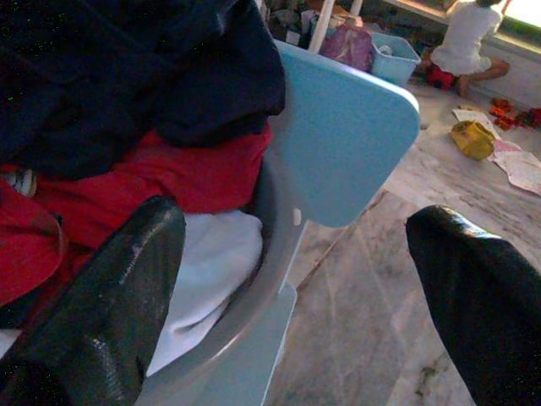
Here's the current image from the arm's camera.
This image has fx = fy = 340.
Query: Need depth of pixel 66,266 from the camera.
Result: around 20.2 cm
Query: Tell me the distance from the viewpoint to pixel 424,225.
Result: around 9.4 cm
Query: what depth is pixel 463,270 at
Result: around 7.6 cm
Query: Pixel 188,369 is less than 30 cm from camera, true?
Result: yep
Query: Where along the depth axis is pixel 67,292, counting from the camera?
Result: around 6.2 cm
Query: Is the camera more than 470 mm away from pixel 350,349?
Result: yep
